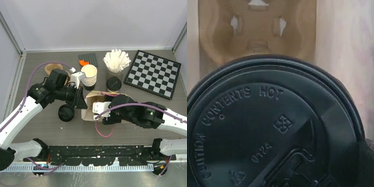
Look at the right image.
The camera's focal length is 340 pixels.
[request] What's the camera depth reading for the takeout coffee @ 269,158?
(A) 5.6 inches (B) 3.5 inches (C) 8.8 inches (D) 13.9 inches
[reply] A
[request] Please determine how far apart the point at 249,173 and the takeout coffee @ 269,158 are.
[reply] 0.4 inches
[request] Does the point at 217,100 lie beyond 3.4 inches of the camera?
(A) No (B) Yes
[reply] B
[request] Between the point at 305,156 and the point at 276,78, how far is it?
(A) 5.5 inches (B) 0.7 inches (C) 2.7 inches (D) 1.4 inches
[reply] D
[request] Camera-to-point at 317,82 range?
(A) 8.3 inches (B) 12.5 inches (C) 5.6 inches (D) 18.7 inches
[reply] C
[request] does the camera sit more than 7.3 inches from the point at 276,78
(A) No (B) Yes
[reply] A
[request] Between the point at 223,122 and the point at 317,82, what's the distance?
(A) 1.7 inches (B) 3.6 inches (C) 16.3 inches (D) 7.6 inches
[reply] A
[request] Give an estimate of the distance between the point at 238,120 and the point at 217,100.
[reply] 0.5 inches
